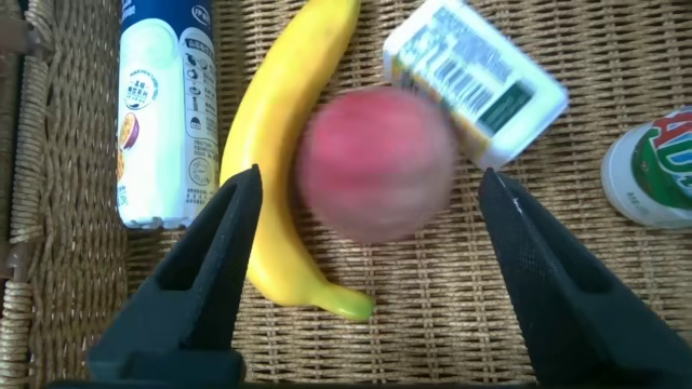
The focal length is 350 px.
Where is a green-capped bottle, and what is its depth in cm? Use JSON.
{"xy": [654, 168], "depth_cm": 14.3}
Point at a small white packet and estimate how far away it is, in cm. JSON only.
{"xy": [475, 80], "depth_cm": 15.7}
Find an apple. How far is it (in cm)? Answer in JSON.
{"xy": [377, 162], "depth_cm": 13.3}
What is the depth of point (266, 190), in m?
0.177
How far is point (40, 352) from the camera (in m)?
0.159
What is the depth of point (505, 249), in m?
0.108
